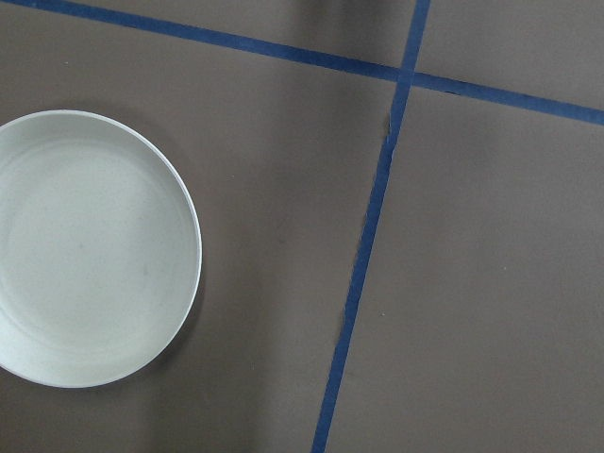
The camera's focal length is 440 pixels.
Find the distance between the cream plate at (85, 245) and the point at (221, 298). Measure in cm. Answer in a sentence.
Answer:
The cream plate at (85, 245) and the point at (221, 298) are 11.4 centimeters apart.
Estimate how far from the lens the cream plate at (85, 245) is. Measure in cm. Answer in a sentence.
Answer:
From where the picture was taken, the cream plate at (85, 245) is about 34.3 centimeters away.
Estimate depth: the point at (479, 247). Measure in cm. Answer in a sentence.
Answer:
From the viewpoint of this photo, the point at (479, 247) is 32.9 centimeters away.
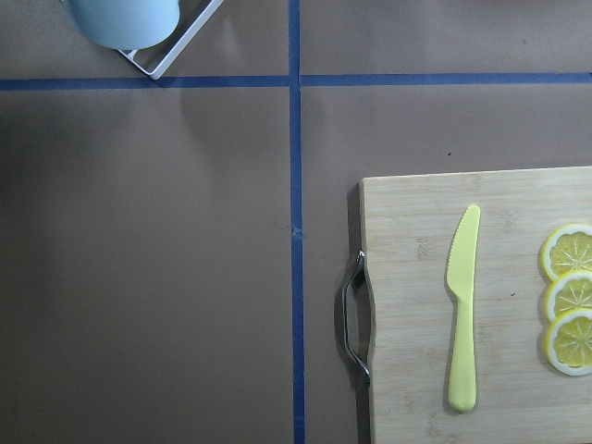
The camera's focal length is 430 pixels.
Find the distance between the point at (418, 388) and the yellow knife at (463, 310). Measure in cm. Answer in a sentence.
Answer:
The point at (418, 388) and the yellow knife at (463, 310) are 7.6 centimeters apart.
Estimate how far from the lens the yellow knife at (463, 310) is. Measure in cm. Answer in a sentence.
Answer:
From where the picture was taken, the yellow knife at (463, 310) is about 36.3 centimeters away.
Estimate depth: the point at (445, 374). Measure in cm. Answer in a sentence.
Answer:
From the viewpoint of this photo, the point at (445, 374) is 36.3 centimeters away.
